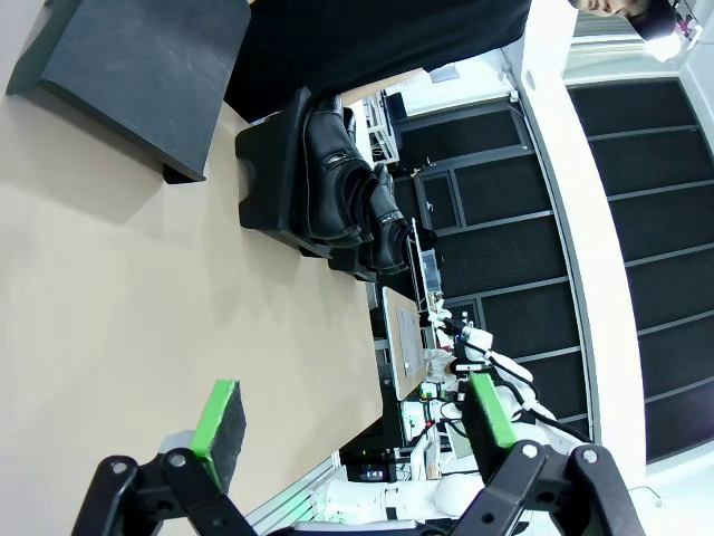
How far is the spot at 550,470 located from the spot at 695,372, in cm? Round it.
approximately 550cm
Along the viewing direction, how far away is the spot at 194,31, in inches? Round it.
approximately 13in
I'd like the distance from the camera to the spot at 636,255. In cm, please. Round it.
approximately 394cm
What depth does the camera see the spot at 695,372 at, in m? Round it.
approximately 3.60m
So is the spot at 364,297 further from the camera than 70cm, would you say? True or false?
true
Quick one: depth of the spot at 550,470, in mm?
approximately 105mm
